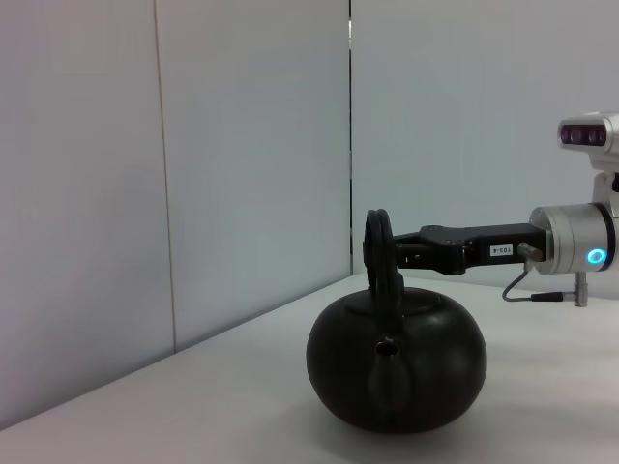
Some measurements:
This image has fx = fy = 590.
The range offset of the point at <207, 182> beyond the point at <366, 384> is 10.9 in.
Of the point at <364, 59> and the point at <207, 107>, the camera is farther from the point at <364, 59>.
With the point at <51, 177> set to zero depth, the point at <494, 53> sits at 12.4 in.
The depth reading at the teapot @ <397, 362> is 15.3 in.
